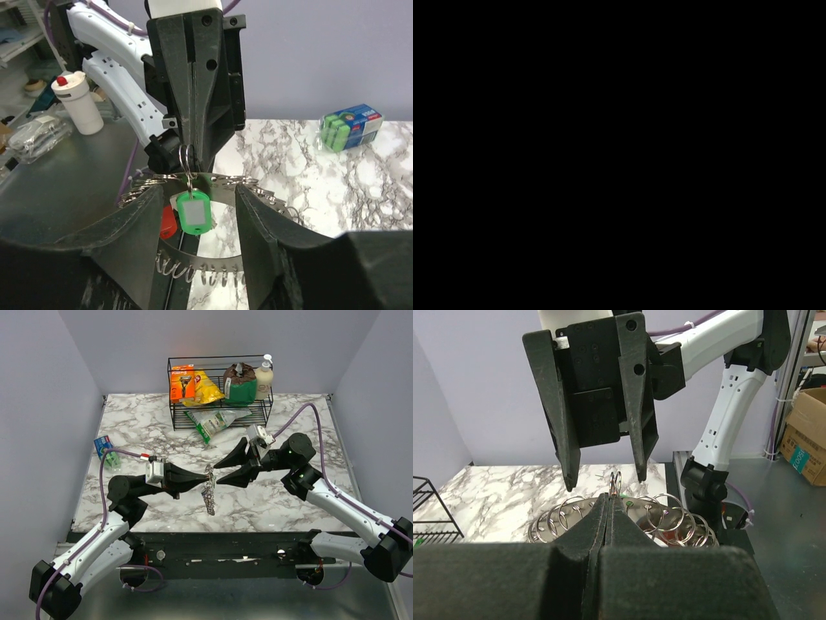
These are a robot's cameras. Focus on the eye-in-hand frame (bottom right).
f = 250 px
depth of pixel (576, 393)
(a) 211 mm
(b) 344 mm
(a)
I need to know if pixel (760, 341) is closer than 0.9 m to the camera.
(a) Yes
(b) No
(a)
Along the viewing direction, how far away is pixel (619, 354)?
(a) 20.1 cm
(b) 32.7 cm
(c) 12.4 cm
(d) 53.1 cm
(a)
